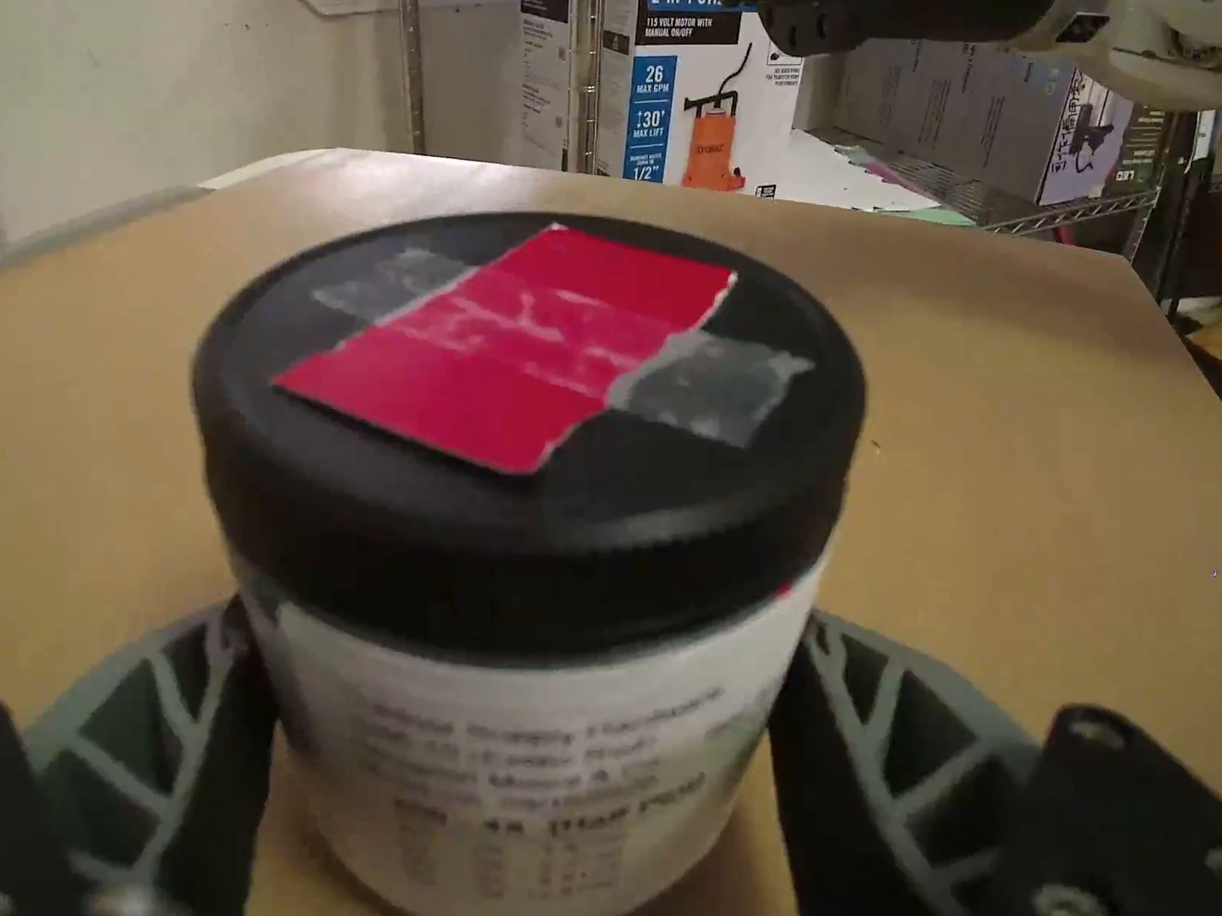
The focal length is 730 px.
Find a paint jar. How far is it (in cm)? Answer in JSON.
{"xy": [528, 460], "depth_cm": 6.0}
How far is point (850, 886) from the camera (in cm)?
6.7
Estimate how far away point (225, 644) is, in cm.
8.9
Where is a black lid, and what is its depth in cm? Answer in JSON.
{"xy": [649, 528], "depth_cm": 5.7}
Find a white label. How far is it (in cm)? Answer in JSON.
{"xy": [502, 799], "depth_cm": 7.2}
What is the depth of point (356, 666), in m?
0.066
